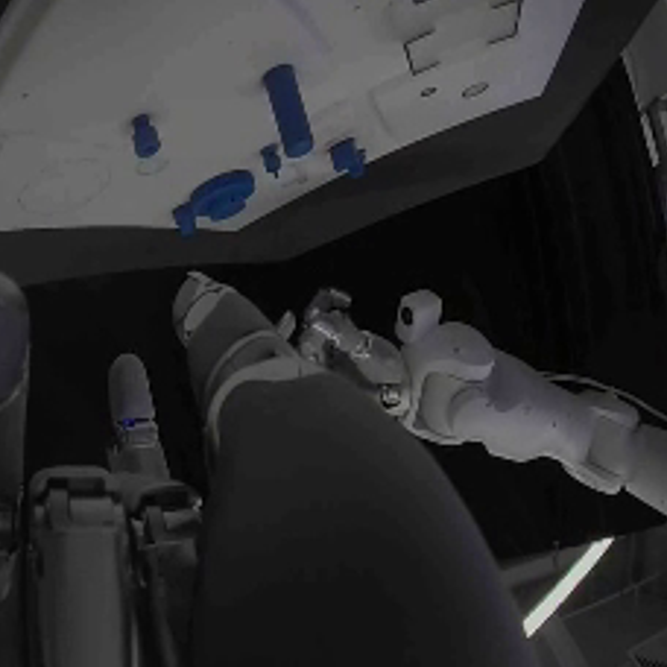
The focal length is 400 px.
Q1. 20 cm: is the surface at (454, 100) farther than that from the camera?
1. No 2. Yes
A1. 2

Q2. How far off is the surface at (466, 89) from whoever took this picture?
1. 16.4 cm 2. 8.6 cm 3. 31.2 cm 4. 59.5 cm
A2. 3

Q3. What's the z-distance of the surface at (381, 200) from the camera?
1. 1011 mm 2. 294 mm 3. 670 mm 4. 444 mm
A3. 3

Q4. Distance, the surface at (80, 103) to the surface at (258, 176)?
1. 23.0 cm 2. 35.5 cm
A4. 1

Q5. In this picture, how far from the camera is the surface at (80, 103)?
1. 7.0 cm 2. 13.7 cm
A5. 2

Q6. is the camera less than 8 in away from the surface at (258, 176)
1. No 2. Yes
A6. 1

